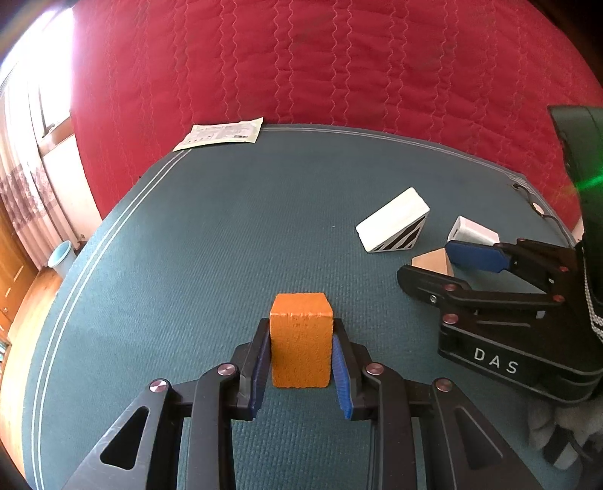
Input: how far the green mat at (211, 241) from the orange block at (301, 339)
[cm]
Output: 11.6
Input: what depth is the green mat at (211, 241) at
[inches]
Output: 7.0
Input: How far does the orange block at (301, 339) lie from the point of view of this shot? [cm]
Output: 10.6
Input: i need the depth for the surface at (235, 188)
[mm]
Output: 229
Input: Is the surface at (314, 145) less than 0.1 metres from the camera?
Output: No.
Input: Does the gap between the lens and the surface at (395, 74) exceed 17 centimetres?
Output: Yes.
